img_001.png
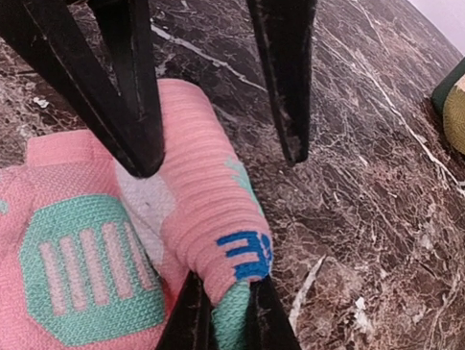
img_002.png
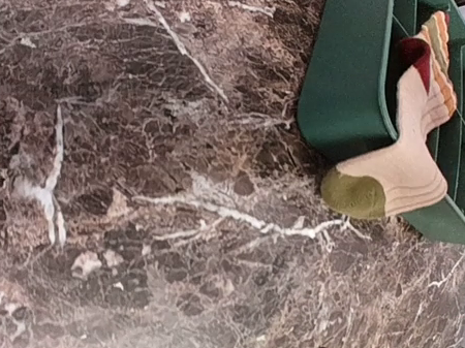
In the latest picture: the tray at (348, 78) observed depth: 218 mm
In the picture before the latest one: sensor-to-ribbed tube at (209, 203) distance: 87 mm
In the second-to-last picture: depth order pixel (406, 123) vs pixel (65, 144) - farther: pixel (406, 123)
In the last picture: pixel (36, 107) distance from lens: 160 mm
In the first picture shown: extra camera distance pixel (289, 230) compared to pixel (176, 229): 63 mm
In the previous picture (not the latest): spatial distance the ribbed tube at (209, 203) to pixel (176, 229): 11 mm
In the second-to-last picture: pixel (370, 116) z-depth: 221 mm
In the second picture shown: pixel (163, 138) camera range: 202 mm
